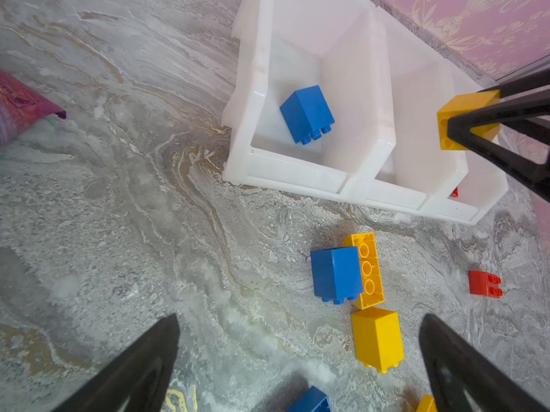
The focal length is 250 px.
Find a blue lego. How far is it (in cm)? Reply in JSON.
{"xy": [305, 110], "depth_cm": 22.9}
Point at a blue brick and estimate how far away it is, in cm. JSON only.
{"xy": [313, 394], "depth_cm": 19.8}
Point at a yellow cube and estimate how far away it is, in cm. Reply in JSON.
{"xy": [374, 323], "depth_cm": 22.3}
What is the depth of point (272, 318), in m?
0.206
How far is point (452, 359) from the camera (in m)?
0.075
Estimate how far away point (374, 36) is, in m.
0.236
